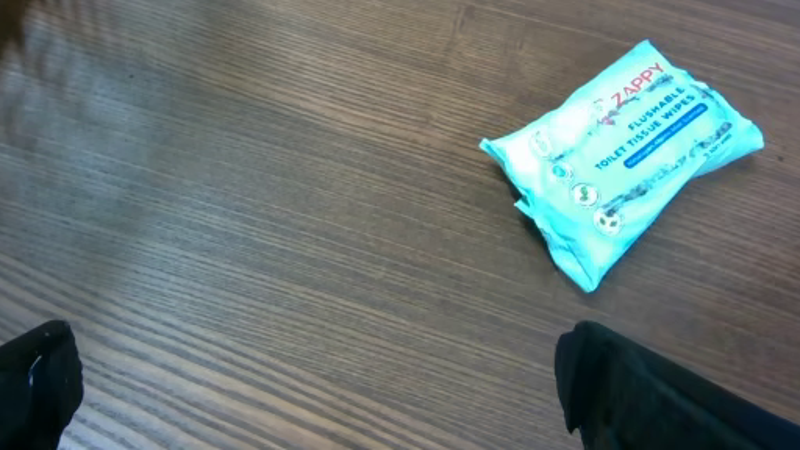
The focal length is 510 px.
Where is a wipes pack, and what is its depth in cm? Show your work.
Position in the image: (646, 128)
Opposite edges: (533, 219), (696, 81)
Span in pixels = sqrt((696 - 533)**2 + (219 - 81)**2) = 214 px
Physical span ~ 10.7 cm
Depth = focal length * physical span / span in pixels = 510 * 10.7 / 214 = 25.5 cm
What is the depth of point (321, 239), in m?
0.259
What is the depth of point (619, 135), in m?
0.243
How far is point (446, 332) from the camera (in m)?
0.246
